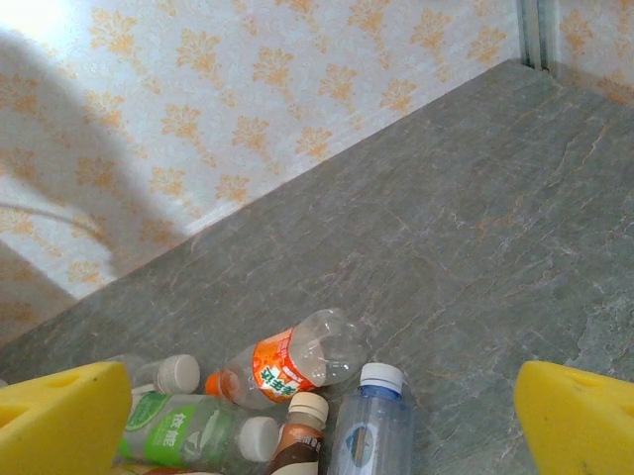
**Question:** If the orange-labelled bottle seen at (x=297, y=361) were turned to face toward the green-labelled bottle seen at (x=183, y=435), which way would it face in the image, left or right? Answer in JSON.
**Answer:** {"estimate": "left"}

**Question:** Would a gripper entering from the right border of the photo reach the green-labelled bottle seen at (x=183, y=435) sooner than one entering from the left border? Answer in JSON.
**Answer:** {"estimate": "no"}

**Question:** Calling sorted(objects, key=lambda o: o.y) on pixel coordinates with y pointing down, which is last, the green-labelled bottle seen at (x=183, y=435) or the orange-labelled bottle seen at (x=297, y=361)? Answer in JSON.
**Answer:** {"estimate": "the green-labelled bottle"}

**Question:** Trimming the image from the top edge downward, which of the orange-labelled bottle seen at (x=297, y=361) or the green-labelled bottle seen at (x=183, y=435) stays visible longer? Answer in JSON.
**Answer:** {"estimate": "the green-labelled bottle"}

